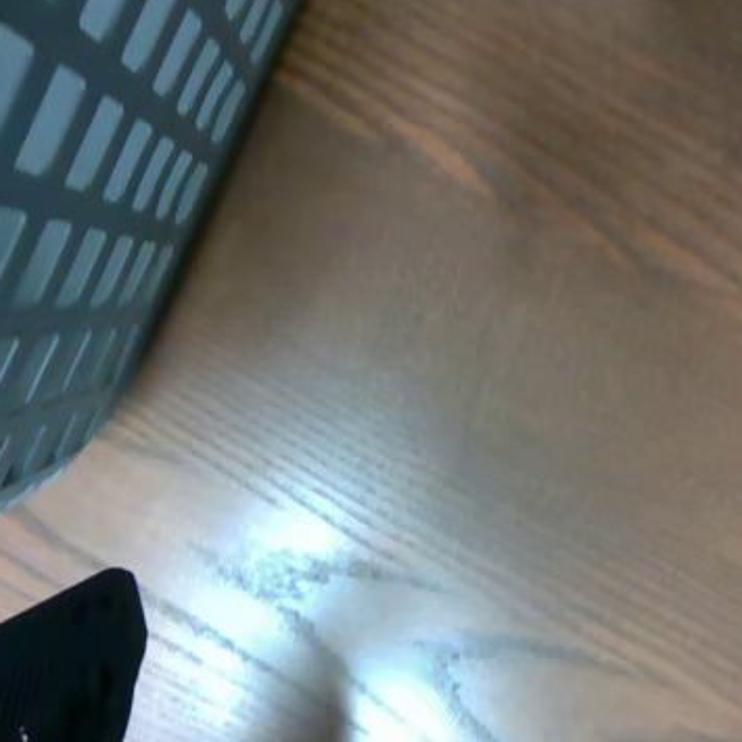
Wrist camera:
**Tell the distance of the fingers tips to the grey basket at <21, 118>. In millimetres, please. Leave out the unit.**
144

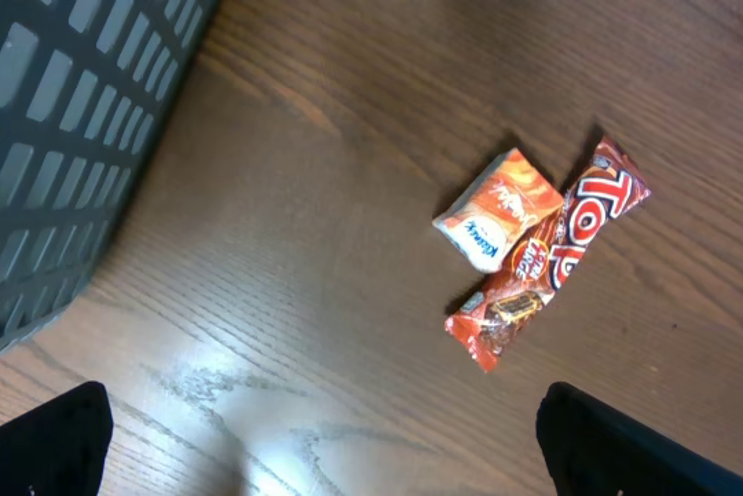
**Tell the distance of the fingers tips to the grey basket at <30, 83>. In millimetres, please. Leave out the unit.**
145

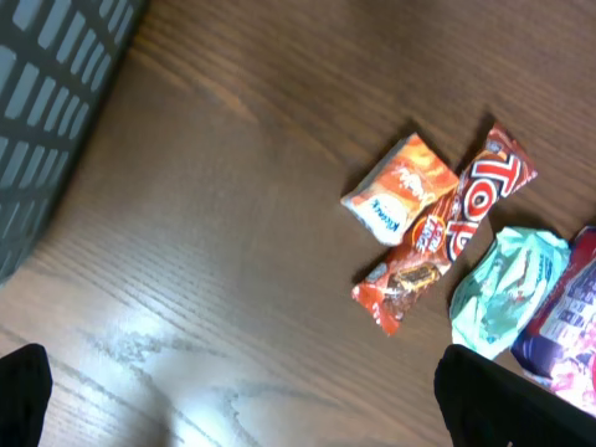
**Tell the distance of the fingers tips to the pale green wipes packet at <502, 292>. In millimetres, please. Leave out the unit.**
291

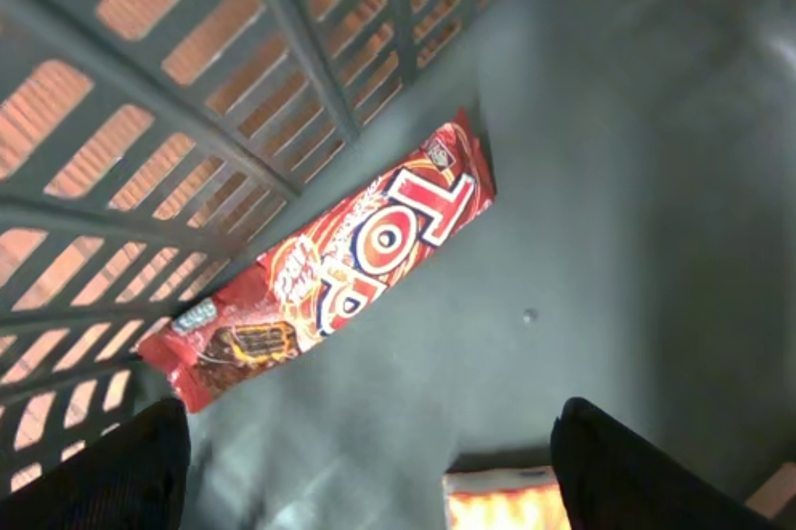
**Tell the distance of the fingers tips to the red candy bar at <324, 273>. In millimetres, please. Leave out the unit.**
138

